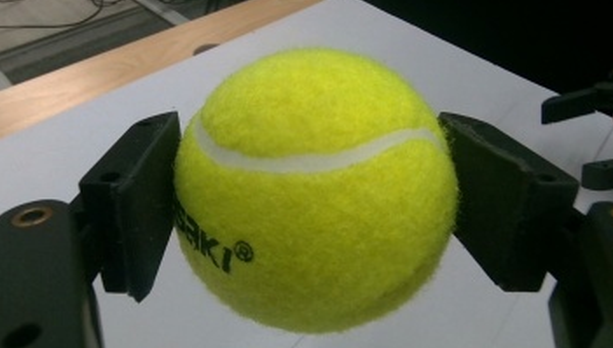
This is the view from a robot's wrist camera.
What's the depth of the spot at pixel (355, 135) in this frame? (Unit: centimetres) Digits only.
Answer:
7.9
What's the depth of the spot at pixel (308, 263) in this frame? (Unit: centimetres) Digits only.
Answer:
7.8
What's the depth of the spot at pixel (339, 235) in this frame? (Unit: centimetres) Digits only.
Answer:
7.7
